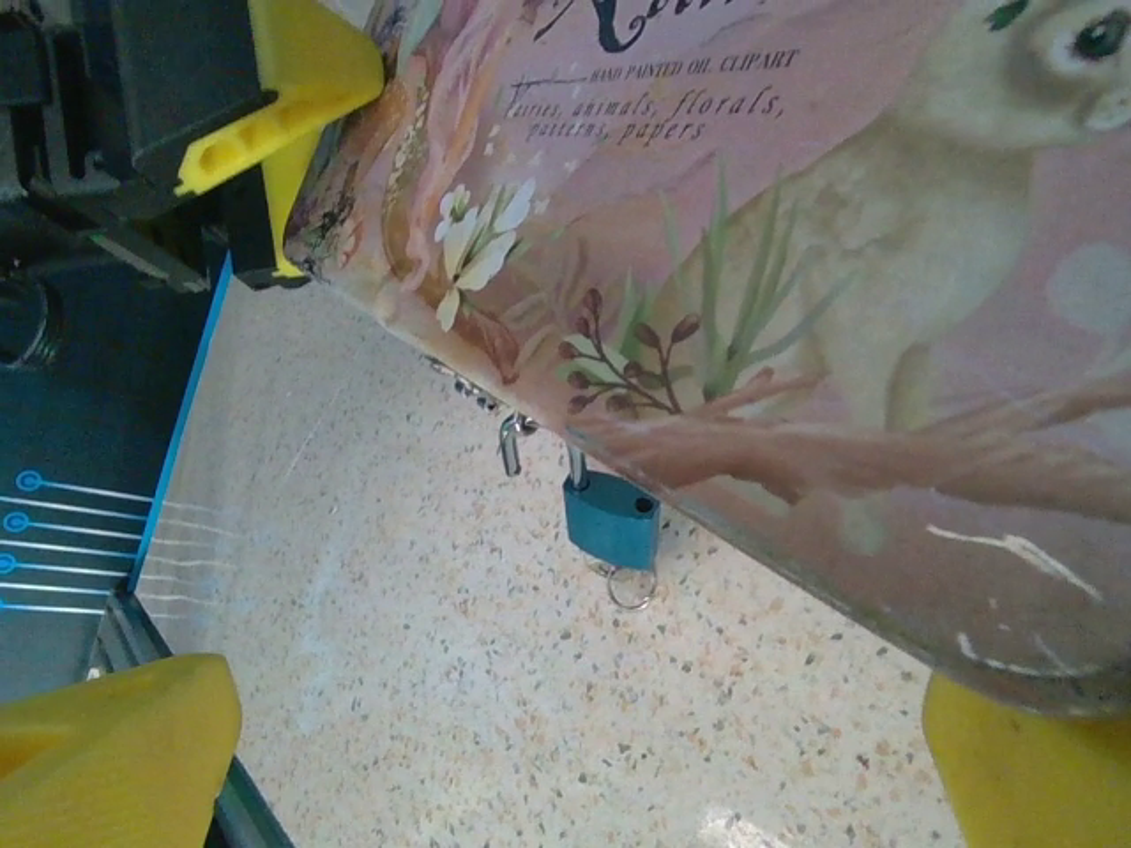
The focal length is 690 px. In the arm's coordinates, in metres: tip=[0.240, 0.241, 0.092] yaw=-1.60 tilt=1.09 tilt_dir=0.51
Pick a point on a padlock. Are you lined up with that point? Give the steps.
Padlock: pixel (610, 513)
Where the gripper would land if lowered straight down: (853, 698)
Gap right in the image ≈ -0.041 m
Gap up in the image ≈ 0.044 m
Image right, in the arm's axes = (cos(yaw), sin(yaw)) = (cos(-1.60), sin(-1.60)) = (-0.029, -1.000)
Image up, in the arm's axes = (-sin(yaw), cos(yaw)) = (1.000, -0.029)
Move = gap right × image right + gap up × image up = -0.041 × (-0.029, -1.000) + 0.044 × (1.000, -0.029) = (0.045, 0.040) m
New position = tip + move = (0.240, 0.241) + (0.045, 0.040) = (0.285, 0.281) m
Length of the move = √(0.045² + 0.040²) = 0.060 m
Lined up (within 0.02 m)? 0.060 ≥ 0.02, so no
